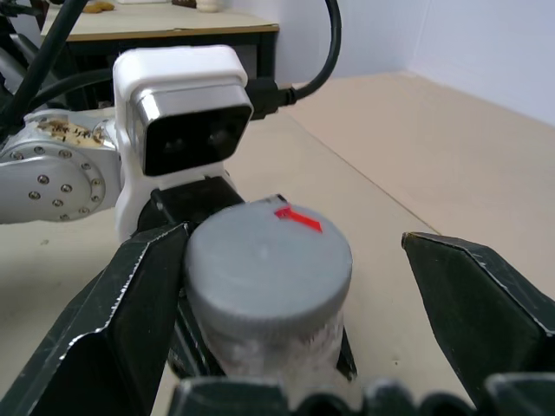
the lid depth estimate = 9 cm
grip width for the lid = 4 cm
